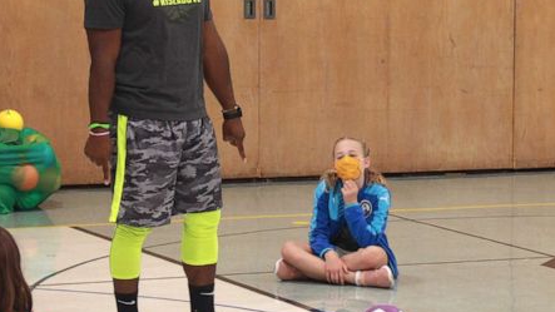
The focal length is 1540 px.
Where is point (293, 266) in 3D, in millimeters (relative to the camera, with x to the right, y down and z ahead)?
(86, 583, 8133)

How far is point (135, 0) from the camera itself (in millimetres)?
6193

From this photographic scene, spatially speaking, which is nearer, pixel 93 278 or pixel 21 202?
pixel 93 278

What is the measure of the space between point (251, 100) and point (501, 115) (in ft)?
7.45

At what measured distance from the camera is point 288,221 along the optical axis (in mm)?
10414

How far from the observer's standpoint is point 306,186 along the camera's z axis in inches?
488

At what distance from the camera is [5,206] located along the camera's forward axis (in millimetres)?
10603

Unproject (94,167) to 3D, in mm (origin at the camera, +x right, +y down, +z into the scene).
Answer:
(-1425, 88, 12027)

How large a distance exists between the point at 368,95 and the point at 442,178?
0.94 meters

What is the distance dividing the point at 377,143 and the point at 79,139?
2.51 meters

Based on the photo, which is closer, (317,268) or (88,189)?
(317,268)

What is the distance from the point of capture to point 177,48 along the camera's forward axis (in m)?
6.30

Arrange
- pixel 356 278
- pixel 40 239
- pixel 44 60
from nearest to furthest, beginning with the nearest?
pixel 356 278, pixel 40 239, pixel 44 60

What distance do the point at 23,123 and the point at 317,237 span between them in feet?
12.4

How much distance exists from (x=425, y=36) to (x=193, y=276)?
6735mm

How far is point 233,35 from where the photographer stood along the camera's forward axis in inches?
485

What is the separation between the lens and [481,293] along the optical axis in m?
7.91

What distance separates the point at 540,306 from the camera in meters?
7.61

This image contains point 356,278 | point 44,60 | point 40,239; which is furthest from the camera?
point 44,60

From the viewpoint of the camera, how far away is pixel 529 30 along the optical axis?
1315 centimetres

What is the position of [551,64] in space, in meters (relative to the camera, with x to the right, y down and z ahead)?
(2.37, -0.79, 13.24)

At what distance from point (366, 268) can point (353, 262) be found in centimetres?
8

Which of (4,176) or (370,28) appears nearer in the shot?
(4,176)
